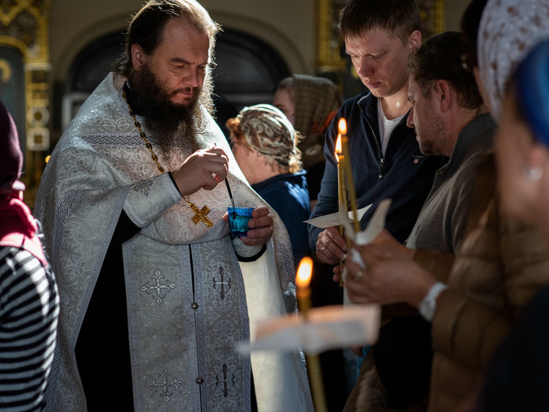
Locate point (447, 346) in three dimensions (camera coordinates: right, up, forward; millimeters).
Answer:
(336, -272, 1310)

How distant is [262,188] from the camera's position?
339 cm

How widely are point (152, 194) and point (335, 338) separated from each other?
1620mm

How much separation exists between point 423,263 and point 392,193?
3.05 feet

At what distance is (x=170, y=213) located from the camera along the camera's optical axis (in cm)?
259

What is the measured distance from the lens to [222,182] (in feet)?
9.00

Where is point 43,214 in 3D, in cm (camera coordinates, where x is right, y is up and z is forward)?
(-87, -3, 254)

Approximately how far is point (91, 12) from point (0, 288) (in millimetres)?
7360

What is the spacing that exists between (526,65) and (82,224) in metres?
1.82

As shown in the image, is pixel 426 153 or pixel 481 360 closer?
pixel 481 360

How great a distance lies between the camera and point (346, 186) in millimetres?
2821

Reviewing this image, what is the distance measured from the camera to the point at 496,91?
1349mm

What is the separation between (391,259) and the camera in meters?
1.42

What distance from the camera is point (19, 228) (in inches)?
66.3

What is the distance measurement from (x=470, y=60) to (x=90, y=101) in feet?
5.64

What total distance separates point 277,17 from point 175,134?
20.4 feet

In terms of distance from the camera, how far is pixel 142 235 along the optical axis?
8.29ft

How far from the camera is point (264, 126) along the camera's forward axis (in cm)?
343

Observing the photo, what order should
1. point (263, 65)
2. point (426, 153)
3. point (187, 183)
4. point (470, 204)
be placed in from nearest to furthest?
point (470, 204), point (426, 153), point (187, 183), point (263, 65)

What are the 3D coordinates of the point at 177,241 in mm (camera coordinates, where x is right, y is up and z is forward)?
(-364, -134, 2529)

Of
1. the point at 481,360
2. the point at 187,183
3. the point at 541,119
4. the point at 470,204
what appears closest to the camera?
the point at 541,119

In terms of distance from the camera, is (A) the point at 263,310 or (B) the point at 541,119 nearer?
(B) the point at 541,119

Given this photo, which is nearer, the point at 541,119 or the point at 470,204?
the point at 541,119
